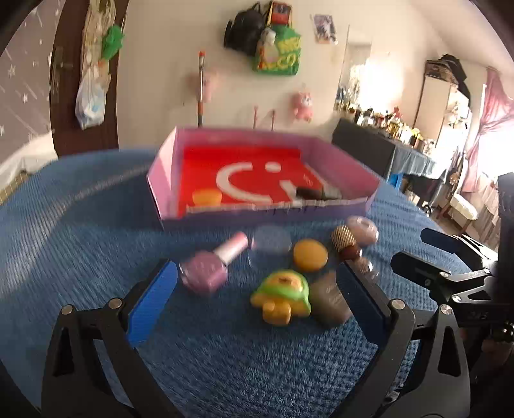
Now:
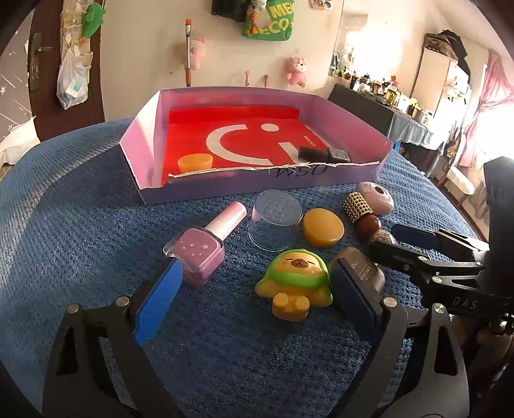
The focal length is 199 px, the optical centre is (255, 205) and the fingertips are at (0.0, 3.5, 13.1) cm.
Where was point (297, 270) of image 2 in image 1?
[283, 284]
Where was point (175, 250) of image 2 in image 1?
[189, 269]
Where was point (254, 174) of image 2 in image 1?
[254, 212]
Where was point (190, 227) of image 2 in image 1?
[201, 251]
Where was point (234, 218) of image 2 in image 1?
[236, 246]
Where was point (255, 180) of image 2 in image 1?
[255, 216]
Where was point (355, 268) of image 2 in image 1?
[333, 289]
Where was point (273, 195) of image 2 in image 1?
[270, 229]
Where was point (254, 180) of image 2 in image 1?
[255, 216]
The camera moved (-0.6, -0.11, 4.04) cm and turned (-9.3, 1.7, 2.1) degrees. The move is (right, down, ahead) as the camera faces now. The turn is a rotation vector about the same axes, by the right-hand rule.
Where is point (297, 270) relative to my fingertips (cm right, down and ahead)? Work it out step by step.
Same point in image 1: (283, 284)
Lens distortion: too large to triangulate
Depth ≈ 10.8 cm
Right of the camera ≈ 2.4 cm
Down from the camera ≈ 3.7 cm
Offset = (right, down, depth) - fingertips = (2.4, 3.7, 10.8) - (0.0, 3.5, 13.1) = (2.4, 0.2, -2.3) cm
Is that point where the fingertips would close? maybe
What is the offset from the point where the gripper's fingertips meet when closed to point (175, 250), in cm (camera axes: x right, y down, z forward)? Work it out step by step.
Same point in image 1: (189, 269)
Lens distortion: too large to triangulate
Depth ≈ 12.2 cm
Right of the camera ≈ -5.3 cm
Down from the camera ≈ 3.0 cm
Offset = (right, down, depth) - fingertips = (-5.3, 3.0, 12.2) - (0.0, 3.5, 13.1) = (-5.3, -0.5, -0.9) cm
Is that point where the fingertips would close? no
